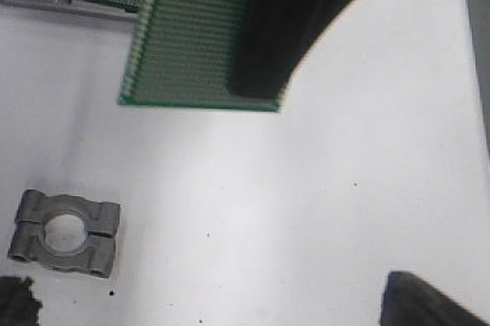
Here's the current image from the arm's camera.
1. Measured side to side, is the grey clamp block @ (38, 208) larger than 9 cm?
no
